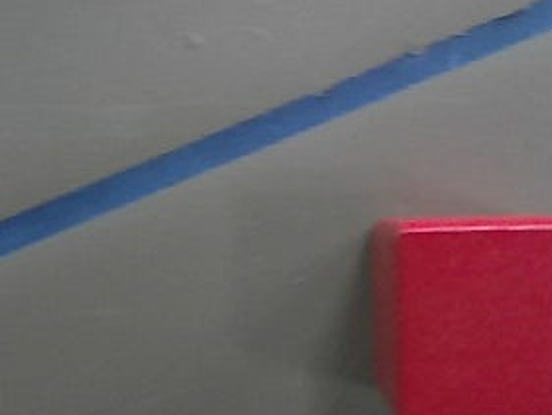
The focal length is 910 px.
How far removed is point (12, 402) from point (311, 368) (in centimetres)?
8.6

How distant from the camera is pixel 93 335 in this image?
0.893ft

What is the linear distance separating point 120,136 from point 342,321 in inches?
3.36

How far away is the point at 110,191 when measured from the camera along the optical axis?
271 mm

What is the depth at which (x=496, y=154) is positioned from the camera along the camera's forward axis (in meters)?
0.27

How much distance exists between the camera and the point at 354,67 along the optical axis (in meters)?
0.27

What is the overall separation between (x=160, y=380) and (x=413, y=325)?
0.281ft

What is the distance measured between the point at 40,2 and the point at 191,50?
0.153ft

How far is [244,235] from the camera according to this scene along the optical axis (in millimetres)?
272

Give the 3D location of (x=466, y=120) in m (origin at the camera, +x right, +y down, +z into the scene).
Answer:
(0.057, -0.026, 0.273)

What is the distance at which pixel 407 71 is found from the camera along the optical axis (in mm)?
272

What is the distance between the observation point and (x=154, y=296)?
0.893ft

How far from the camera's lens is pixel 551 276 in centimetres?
22.4

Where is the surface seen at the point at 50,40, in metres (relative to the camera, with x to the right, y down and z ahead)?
(-0.067, -0.049, 0.270)

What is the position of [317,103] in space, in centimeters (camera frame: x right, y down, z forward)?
(1.2, -3.1, 27.2)

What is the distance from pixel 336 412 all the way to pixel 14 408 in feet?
0.30

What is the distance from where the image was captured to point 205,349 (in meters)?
0.27
